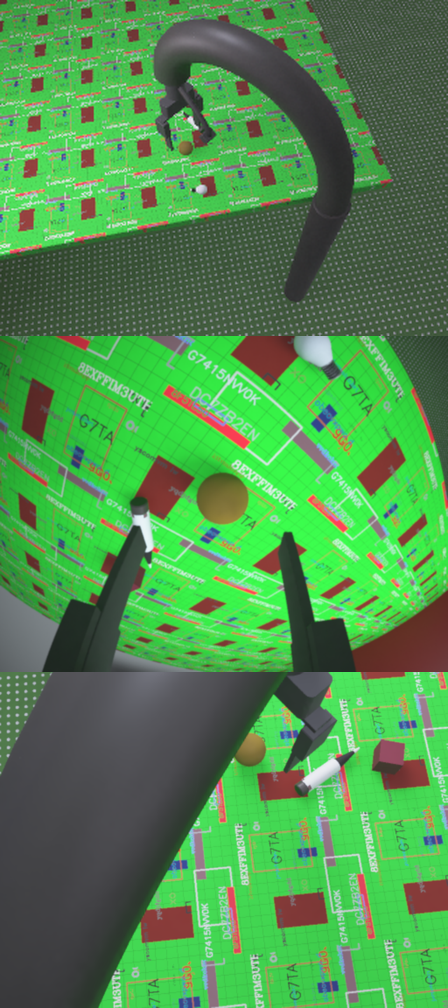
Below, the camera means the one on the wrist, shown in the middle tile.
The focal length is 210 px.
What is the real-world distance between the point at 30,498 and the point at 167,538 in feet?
0.617

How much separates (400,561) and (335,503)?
0.732 ft

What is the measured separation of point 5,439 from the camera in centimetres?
13.4

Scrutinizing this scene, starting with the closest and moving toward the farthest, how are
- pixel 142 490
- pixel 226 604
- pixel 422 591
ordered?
pixel 142 490 < pixel 226 604 < pixel 422 591

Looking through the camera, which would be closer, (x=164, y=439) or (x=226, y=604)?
(x=164, y=439)

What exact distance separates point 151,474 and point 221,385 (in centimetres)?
9.2

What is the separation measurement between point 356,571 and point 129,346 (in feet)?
1.218

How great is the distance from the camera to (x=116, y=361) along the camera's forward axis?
0.369 feet

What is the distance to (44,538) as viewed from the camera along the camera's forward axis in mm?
222

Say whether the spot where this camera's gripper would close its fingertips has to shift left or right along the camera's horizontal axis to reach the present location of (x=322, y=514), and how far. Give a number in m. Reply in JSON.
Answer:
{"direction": "right", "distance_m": 0.107}

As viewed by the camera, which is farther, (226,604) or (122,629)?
(122,629)

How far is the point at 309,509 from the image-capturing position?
7.46 inches

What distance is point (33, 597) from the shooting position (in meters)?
0.376

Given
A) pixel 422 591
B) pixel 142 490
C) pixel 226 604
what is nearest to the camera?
pixel 142 490

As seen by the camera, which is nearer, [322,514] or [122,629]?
[322,514]

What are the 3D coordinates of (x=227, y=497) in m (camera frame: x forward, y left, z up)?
(0.139, -0.002, 0.004)

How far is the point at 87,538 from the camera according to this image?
0.216 meters

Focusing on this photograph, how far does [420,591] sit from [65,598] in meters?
0.910

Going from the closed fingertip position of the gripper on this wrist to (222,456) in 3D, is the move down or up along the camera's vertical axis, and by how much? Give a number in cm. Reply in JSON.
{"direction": "up", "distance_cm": 6.0}

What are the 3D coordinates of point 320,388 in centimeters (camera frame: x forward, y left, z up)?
(12.6, -7.1, 8.5)

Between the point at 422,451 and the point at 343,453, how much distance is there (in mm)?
111

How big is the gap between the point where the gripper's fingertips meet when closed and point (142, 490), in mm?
87

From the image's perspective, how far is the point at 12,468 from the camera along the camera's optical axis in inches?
6.10

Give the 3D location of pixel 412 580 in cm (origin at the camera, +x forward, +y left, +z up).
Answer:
(30.8, -41.9, -17.1)

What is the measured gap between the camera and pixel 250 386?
0.421 ft

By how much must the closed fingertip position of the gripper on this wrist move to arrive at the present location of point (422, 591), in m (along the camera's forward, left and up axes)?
(0.231, -0.575, -0.226)

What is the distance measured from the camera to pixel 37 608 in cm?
43.4
